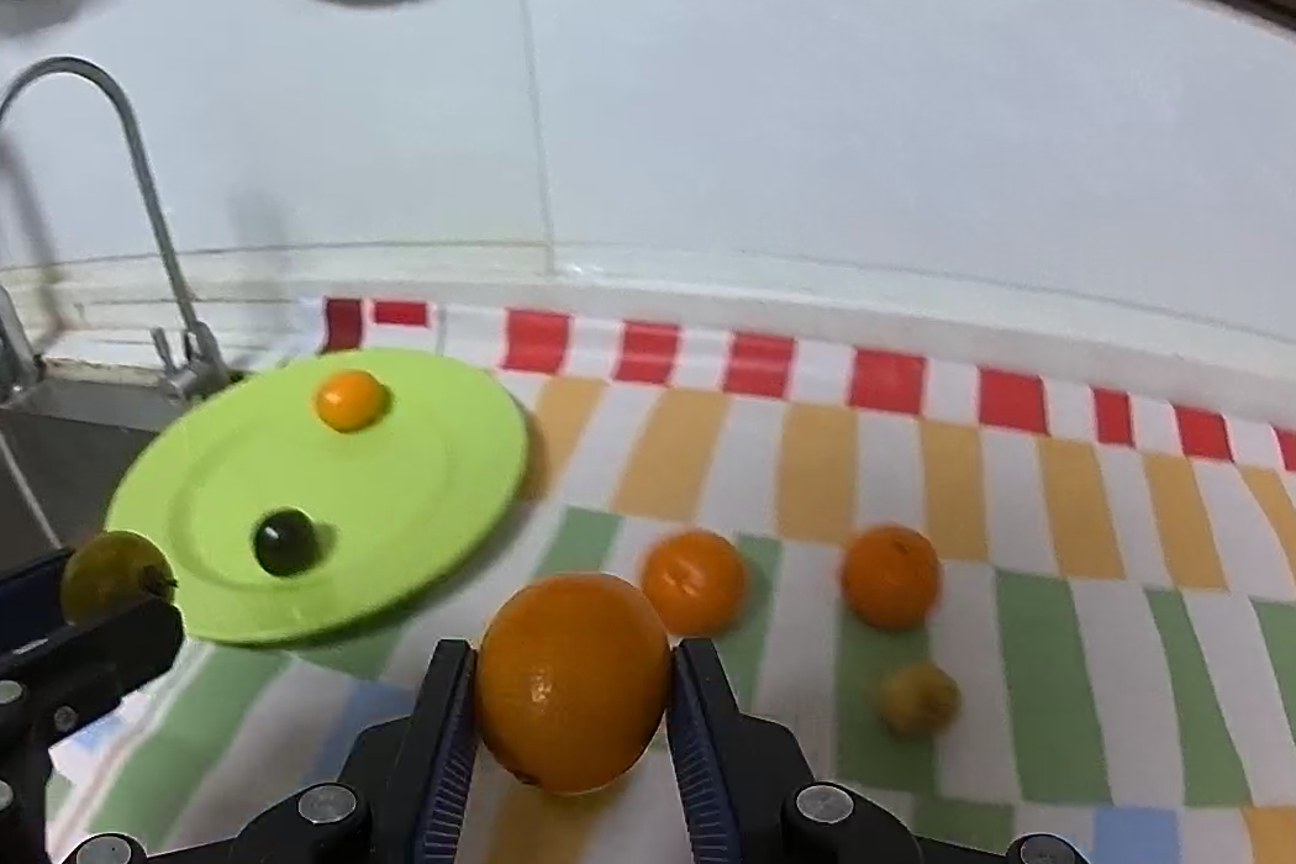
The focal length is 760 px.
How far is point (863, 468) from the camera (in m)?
0.35
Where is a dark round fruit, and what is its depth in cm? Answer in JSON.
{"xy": [284, 541], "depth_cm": 30.8}
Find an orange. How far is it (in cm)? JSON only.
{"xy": [572, 657], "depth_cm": 10.5}
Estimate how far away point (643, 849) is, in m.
0.21
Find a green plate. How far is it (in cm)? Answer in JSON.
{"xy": [400, 495], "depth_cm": 35.7}
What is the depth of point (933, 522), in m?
0.32
